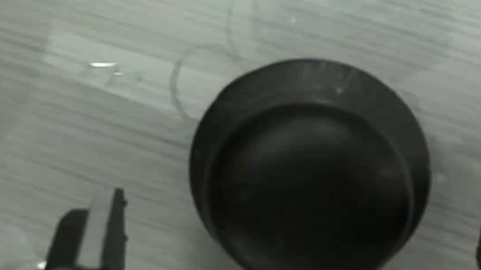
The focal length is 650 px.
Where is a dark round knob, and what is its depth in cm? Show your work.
Position in the image: (308, 147)
Edge pixels: (226, 87), (393, 254)
Size in the image = sqrt((393 - 226)^2 + (254 - 87)^2) = 236 px
True size: about 5.5 cm
Distance from the camera = focal length * true size / size in the image = 650 * 5.5 / 236 = 15.1 cm
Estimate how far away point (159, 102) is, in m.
0.20
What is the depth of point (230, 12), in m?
0.19
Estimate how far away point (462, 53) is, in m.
0.18
